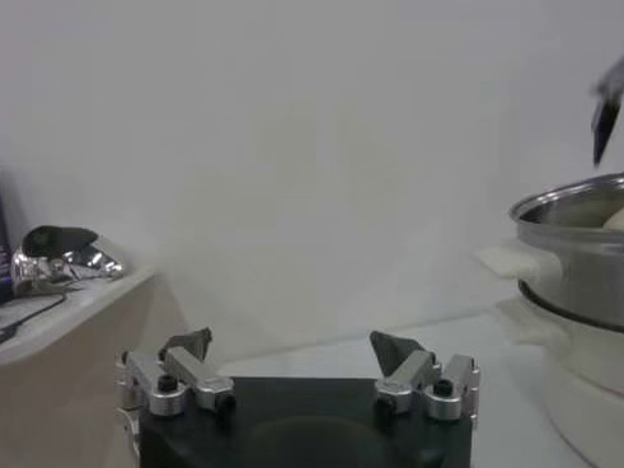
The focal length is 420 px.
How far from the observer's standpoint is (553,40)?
62.4 centimetres

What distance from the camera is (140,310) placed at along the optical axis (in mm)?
696

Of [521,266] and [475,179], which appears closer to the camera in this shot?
[521,266]

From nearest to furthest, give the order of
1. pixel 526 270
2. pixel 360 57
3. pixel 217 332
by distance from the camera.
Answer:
pixel 526 270 < pixel 360 57 < pixel 217 332

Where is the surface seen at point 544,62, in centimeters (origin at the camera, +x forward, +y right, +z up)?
(62.8, 33.0, 24.3)

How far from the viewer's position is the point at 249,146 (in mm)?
647

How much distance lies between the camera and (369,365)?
60.0cm

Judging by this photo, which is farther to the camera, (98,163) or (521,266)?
(98,163)

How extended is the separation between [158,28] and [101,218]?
0.313 metres

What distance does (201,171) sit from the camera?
0.655 m

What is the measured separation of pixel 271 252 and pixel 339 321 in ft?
0.519

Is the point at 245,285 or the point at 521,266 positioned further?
the point at 245,285

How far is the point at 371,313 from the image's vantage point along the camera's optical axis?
0.685 m

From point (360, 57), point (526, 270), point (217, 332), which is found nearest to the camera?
point (526, 270)

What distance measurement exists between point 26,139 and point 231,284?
0.416m

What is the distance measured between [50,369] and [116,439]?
0.177m

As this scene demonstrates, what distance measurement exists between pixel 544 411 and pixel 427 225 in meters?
0.296

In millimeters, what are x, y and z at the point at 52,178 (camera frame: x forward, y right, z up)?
(661, -431, 92)

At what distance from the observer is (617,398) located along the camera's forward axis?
325 millimetres

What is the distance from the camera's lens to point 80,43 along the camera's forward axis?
0.630 meters

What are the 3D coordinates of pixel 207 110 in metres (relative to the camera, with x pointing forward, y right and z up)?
(0.640, -0.162, 0.191)

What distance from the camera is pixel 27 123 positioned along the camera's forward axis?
64.9cm
